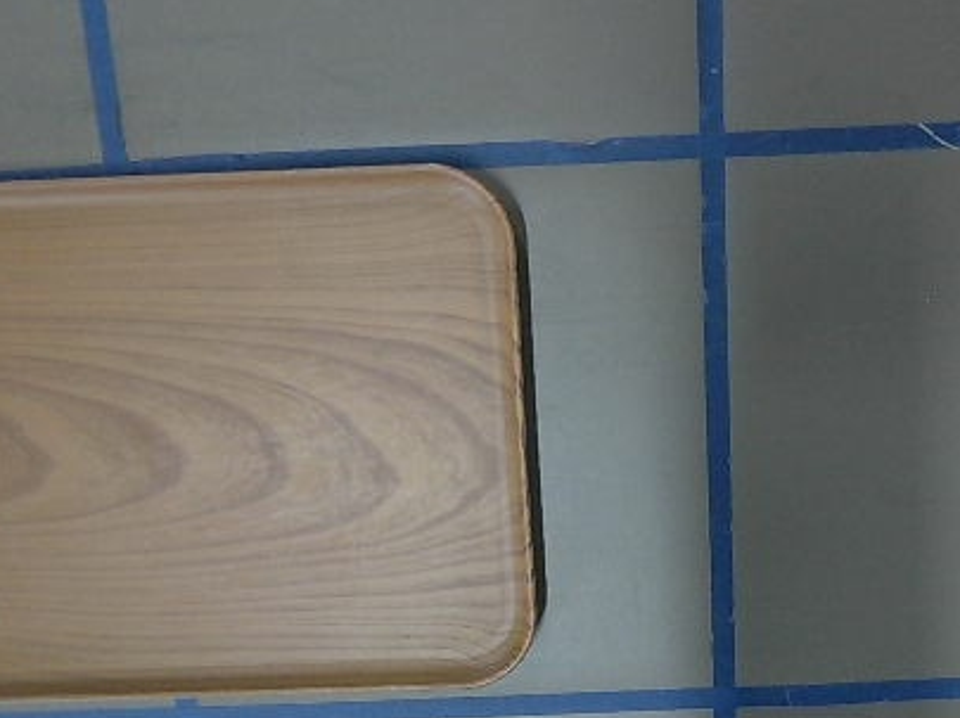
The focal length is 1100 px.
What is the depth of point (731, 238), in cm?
45.3
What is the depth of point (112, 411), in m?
0.469
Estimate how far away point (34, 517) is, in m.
0.479
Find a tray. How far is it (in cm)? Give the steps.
Position in the image: (195, 422)
Edge pixels: (184, 176), (199, 687)
Apparent size = √((199 - 184)² + (687 - 176)²) = 511 px
Real size ≈ 22.4 cm
Depth = focal length · real size / apparent size = 1100 · 22.4 / 511 = 48.2 cm
